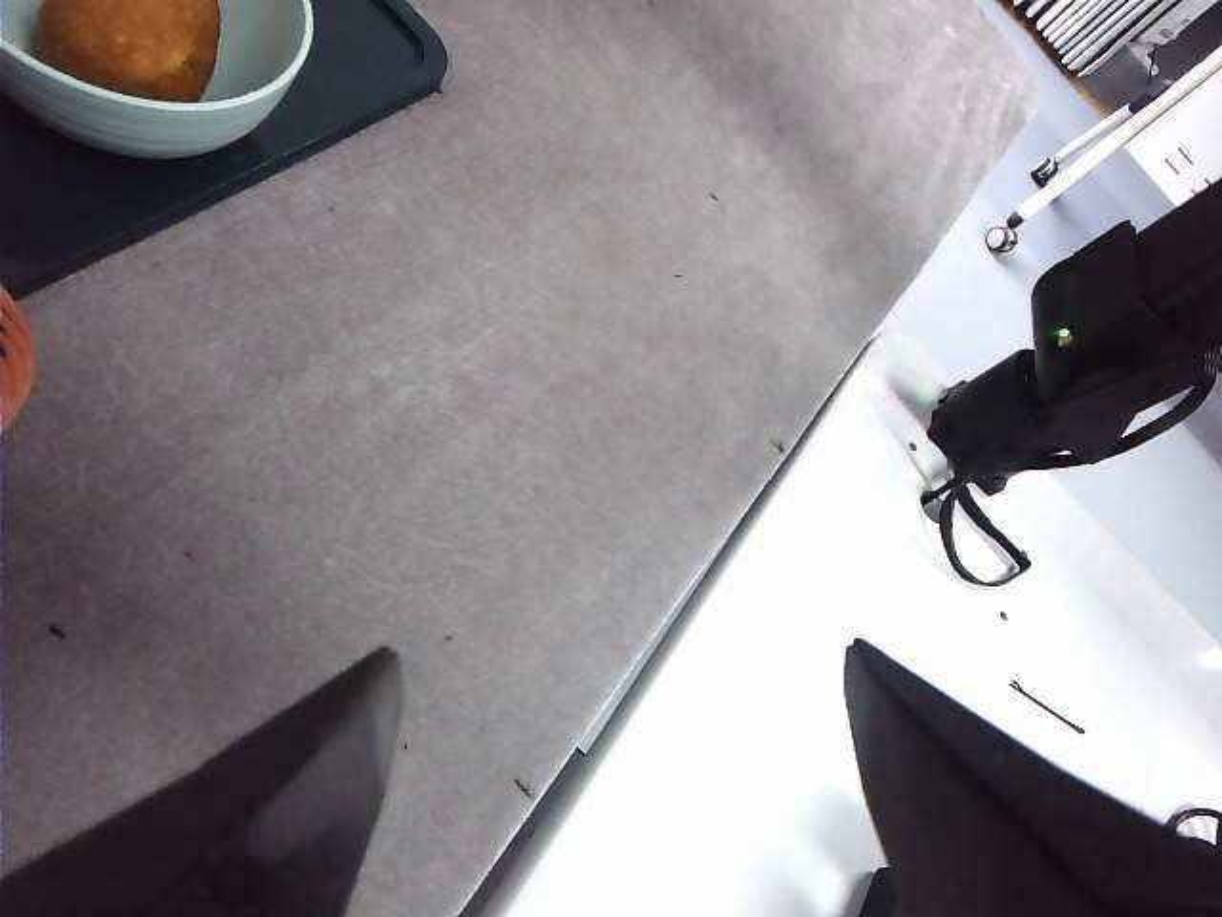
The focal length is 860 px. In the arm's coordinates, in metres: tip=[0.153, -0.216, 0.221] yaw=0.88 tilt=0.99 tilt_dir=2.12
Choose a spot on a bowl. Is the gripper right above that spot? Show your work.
Bowl: pixel (264, 33)
Going straight down, the gripper lands at: (350, 851)
Error right in the picture ≈ -0.091 m
Error up in the picture ≈ 0.289 m
Picture right, in the arm's axes = (cos(yaw), sin(yaw)) = (cos(0.88), sin(0.88)) = (0.637, 0.771)
Picture up, in the arm's axes = (-sin(yaw), cos(yaw)) = (-0.771, 0.637)
Move = error right × picture right + error up × picture up = -0.091 × (0.637, 0.771) + 0.289 × (-0.771, 0.637) = (-0.281, 0.114) m
Goal = tip + move = (0.153, -0.216) + (-0.281, 0.114) = (-0.128, -0.102) m
Length of the move = √((-0.281)² + 0.114²) = 0.303 m
Lined up (within 0.02 m)? 0.303 ≥ 0.02, so no
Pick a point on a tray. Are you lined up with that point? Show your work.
Tray: pixel (79, 205)
Going straight down, the gripper lands at: (350, 851)
Error right in the picture ≈ -0.134 m
Error up in the picture ≈ 0.206 m
Picture right, in the arm's axes = (cos(yaw), sin(yaw)) = (cos(0.88), sin(0.88)) = (0.637, 0.771)
Picture up, in the arm's axes = (-sin(yaw), cos(yaw)) = (-0.771, 0.637)
Move = error right × picture right + error up × picture up = -0.134 × (0.637, 0.771) + 0.206 × (-0.771, 0.637) = (-0.244, 0.028) m
Goal = tip + move = (0.153, -0.216) + (-0.244, 0.028) = (-0.091, -0.188) m
Length of the move = √((-0.244)² + 0.028²) = 0.246 m
Lined up (within 0.02 m)? 0.246 ≥ 0.02, so no
